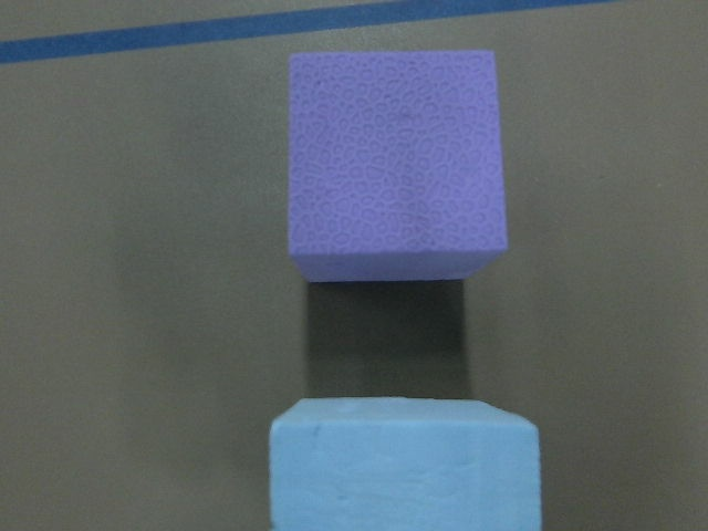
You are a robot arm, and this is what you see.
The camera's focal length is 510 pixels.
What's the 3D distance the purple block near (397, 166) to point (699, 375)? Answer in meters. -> In the real scene, the purple block near (397, 166) and point (699, 375) are separated by 0.147 m, point to point.
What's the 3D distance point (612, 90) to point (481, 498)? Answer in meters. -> In the real scene, point (612, 90) and point (481, 498) are separated by 0.178 m, point to point.
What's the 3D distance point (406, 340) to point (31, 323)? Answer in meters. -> In the real scene, point (406, 340) and point (31, 323) are separated by 0.144 m, point to point.
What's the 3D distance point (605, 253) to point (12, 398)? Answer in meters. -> In the real scene, point (605, 253) and point (12, 398) are separated by 0.234 m, point to point.
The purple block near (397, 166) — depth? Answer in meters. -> From the viewpoint of this photo, the purple block near (397, 166) is 0.143 m away.
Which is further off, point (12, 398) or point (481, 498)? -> Given point (12, 398) and point (481, 498), the farther one from the lens is point (12, 398).
